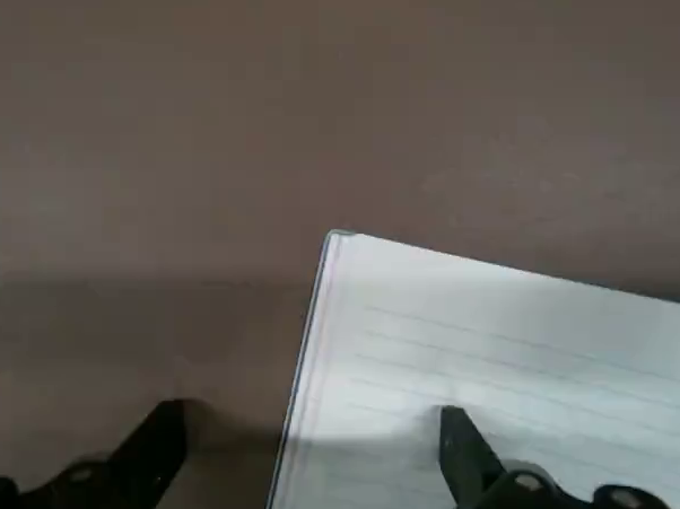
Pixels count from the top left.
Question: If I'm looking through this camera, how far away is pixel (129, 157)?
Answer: Estimated at 0.149m.

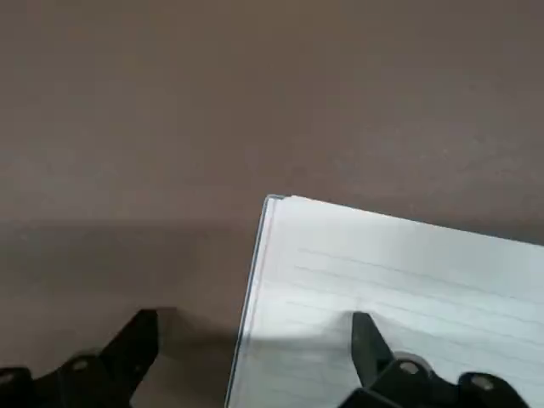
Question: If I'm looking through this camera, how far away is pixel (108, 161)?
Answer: Estimated at 0.153m.

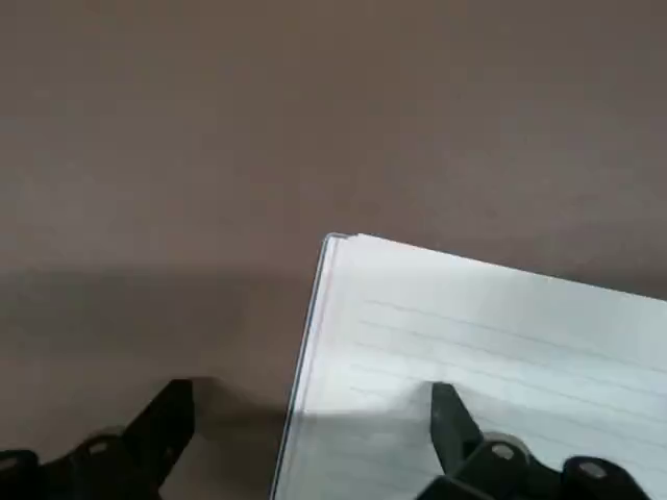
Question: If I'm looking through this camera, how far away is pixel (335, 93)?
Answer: Estimated at 0.149m.

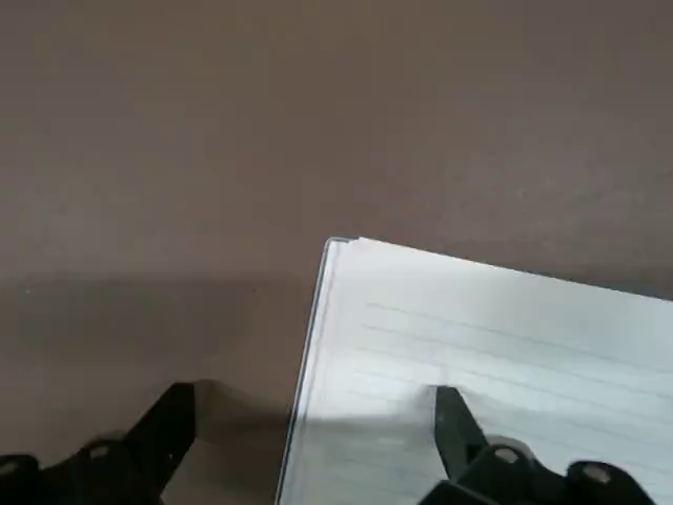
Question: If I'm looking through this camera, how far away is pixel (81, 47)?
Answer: Estimated at 0.153m.

